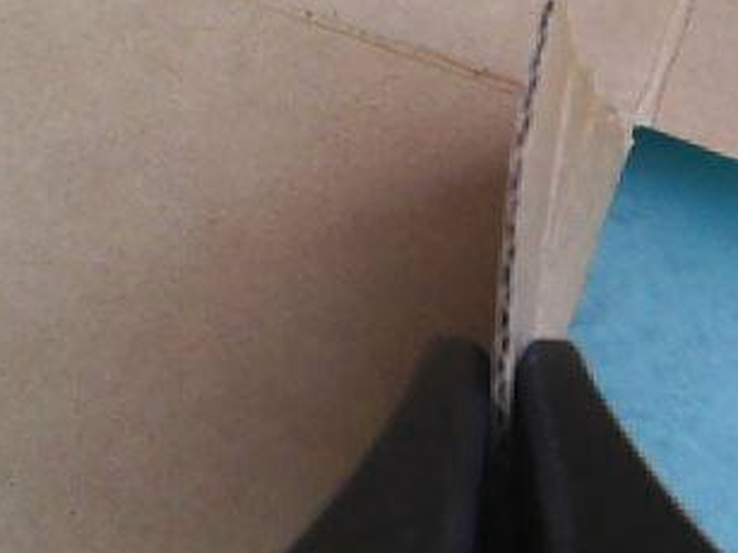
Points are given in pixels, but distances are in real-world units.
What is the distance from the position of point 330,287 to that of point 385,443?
14.2 centimetres

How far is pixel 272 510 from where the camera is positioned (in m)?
0.241

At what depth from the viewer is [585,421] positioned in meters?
0.101

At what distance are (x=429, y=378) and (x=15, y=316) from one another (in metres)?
0.146

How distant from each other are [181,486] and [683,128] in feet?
0.403

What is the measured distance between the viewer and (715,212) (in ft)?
0.809

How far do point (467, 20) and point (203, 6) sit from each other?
5.3 centimetres

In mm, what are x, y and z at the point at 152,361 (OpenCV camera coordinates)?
(-41, 16, 239)

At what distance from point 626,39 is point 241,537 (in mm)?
125

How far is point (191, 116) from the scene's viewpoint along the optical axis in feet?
0.780

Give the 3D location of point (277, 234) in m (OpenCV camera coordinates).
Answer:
(-0.018, -0.008, 0.239)

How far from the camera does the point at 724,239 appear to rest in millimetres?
247

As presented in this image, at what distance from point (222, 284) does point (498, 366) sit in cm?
13.3

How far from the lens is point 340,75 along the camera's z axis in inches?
9.42

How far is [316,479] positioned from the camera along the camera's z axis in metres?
0.241

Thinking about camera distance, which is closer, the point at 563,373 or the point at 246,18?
the point at 563,373

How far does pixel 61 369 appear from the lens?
23.8 centimetres

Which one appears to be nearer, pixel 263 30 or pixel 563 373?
pixel 563 373

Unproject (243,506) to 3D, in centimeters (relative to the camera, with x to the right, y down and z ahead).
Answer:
(-2.3, 4.3, 24.1)

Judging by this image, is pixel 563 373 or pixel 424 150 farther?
pixel 424 150

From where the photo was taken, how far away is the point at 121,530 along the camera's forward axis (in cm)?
23.9
